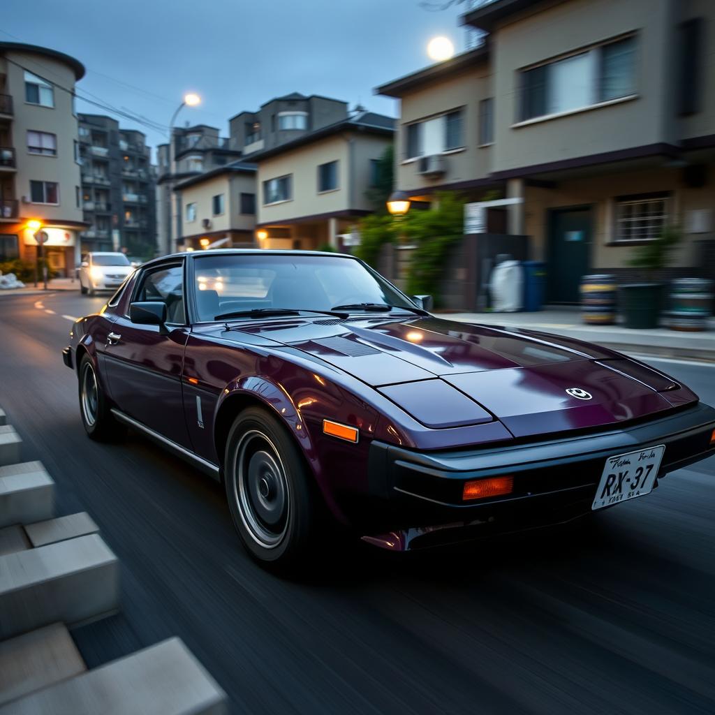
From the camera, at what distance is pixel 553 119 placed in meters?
14.9

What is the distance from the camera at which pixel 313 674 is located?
2.00 metres

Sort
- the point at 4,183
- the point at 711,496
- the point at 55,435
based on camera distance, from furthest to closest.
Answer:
the point at 4,183 > the point at 55,435 > the point at 711,496

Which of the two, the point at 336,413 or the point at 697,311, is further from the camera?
the point at 697,311

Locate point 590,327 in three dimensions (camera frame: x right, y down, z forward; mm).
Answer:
(4036, -514, 11758)

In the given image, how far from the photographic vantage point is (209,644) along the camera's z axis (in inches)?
85.4

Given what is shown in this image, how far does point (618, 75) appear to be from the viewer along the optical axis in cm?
1377

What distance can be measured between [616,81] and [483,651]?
14.3 metres

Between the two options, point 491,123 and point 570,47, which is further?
point 491,123

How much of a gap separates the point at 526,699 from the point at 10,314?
1852 cm

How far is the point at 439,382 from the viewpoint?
7.97 feet

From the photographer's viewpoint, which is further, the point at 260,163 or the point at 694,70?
the point at 260,163

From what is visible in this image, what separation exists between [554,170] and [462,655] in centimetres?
1428

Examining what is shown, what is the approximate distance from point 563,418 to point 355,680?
41.5 inches

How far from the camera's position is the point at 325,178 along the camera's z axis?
27.2 meters

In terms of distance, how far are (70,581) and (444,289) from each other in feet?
46.3

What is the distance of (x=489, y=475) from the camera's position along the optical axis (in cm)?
204

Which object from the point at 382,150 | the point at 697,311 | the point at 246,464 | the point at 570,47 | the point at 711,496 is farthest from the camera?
the point at 382,150

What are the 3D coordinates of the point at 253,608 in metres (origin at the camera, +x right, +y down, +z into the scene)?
(-0.36, 0.88, 2.38)

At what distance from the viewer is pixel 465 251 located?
15.2 meters

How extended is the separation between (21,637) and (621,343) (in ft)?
29.9

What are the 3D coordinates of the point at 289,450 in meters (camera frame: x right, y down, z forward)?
(-0.25, 0.33, 2.46)

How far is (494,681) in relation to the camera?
1.94 meters
